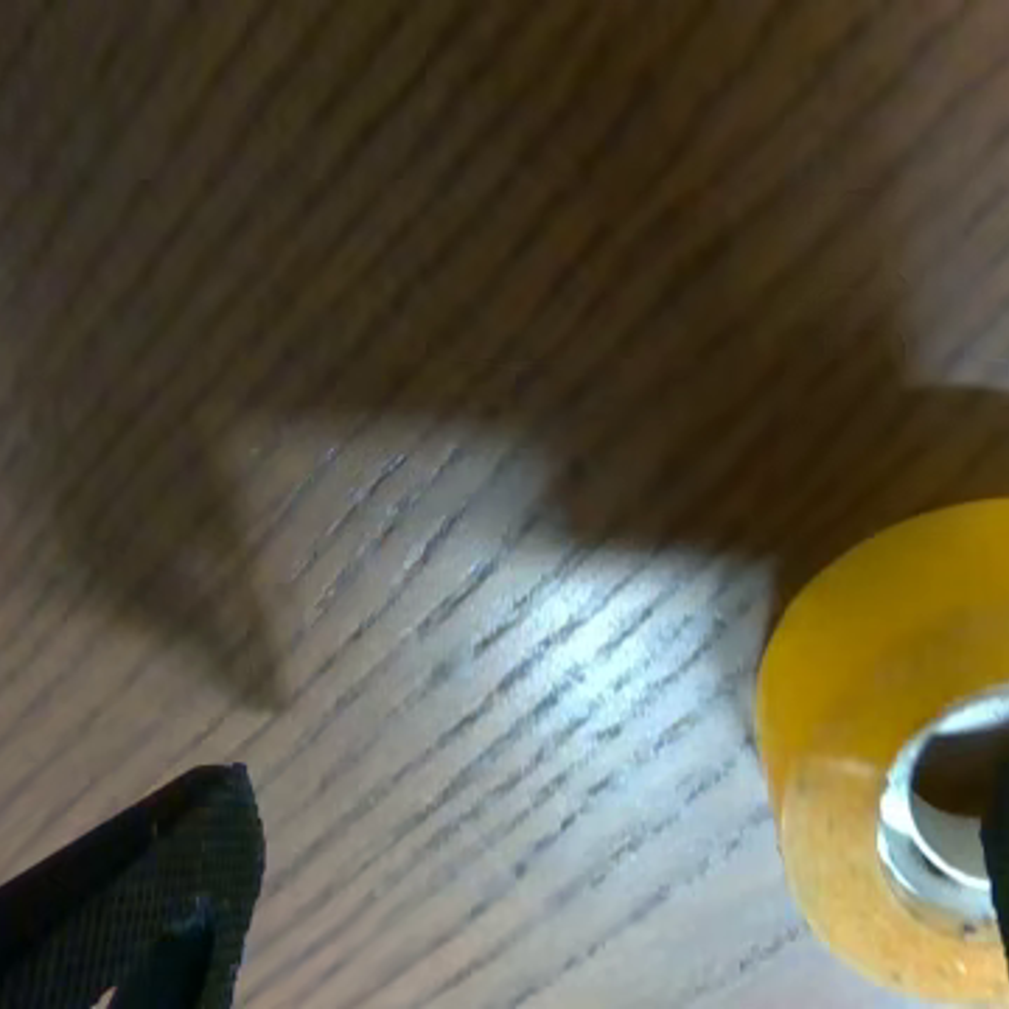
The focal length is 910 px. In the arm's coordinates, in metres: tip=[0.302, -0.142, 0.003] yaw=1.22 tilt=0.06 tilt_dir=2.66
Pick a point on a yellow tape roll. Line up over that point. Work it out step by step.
Yellow tape roll: at (1007, 592)
Going straight down, the gripper lands at: (595, 741)
Error right in the picture ≈ 0.037 m
Error up in the picture ≈ 0.030 m
Picture right, in the arm's axes = (cos(yaw), sin(yaw)) = (cos(1.22), sin(1.22)) = (0.344, 0.939)
Picture up, in the arm's axes = (-sin(yaw), cos(yaw)) = (-0.939, 0.344)
Move = error right × picture right + error up × picture up = 0.037 × (0.344, 0.939) + 0.030 × (-0.939, 0.344) = (-0.015, 0.045) m
Target = tip + move = (0.302, -0.142) + (-0.015, 0.045) = (0.287, -0.097) m
Length of the move = √((-0.015)² + 0.045²) = 0.047 m
Lined up before moving (within 0.02 m)? 0.047 ≥ 0.02, so no
